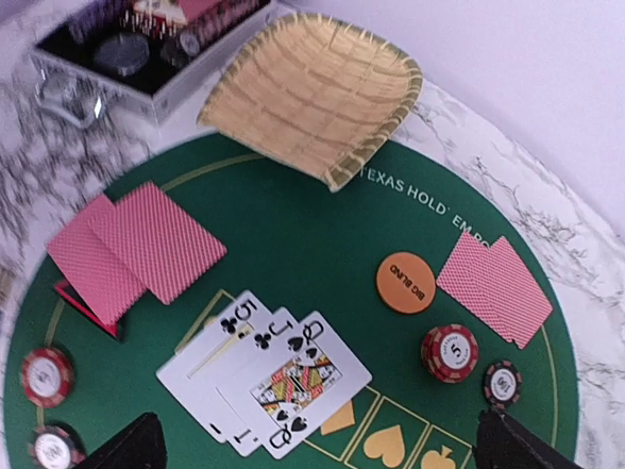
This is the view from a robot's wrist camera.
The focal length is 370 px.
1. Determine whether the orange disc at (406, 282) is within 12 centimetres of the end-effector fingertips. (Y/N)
N.
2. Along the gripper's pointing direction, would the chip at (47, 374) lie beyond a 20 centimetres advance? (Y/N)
N.
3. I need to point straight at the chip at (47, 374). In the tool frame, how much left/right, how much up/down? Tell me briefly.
Move the gripper 181 millimetres left and 68 millimetres down.
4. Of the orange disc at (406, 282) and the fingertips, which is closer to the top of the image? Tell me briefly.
The orange disc at (406, 282) is closer to the top edge than the fingertips.
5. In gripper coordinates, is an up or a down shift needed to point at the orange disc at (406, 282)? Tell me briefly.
Move down.
